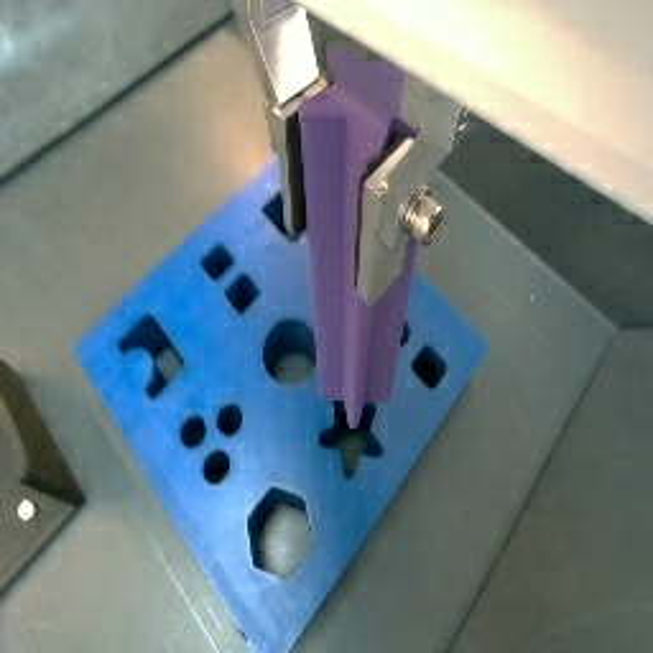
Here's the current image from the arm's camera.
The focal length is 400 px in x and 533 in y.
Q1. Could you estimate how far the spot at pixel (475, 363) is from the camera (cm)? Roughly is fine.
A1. 30 centimetres

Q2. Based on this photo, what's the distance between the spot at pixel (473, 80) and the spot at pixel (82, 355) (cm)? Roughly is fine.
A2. 31 centimetres

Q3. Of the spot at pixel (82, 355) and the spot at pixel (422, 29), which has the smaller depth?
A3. the spot at pixel (422, 29)

